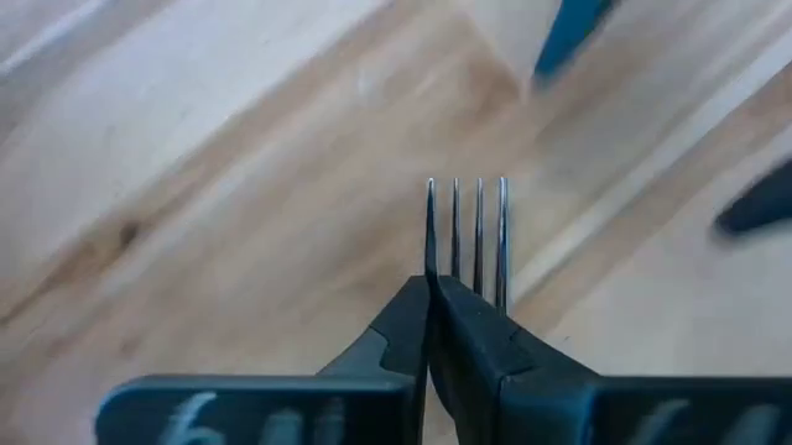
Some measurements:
(1) the move, not forward, that aims the claw at the fork near (479, 247)? Give it in mm. A rough figure will do.
Solution: Right by 12 mm, then up by 12 mm.
